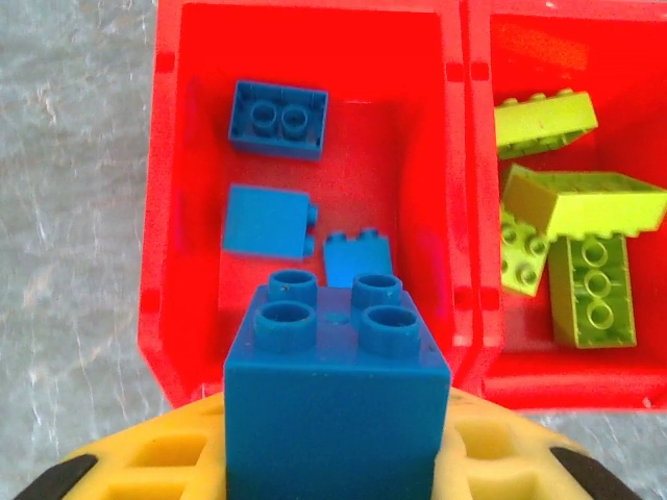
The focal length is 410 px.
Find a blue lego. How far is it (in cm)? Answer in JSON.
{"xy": [334, 406], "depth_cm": 5.6}
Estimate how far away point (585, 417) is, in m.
0.228
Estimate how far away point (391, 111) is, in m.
0.235
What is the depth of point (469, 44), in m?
0.160
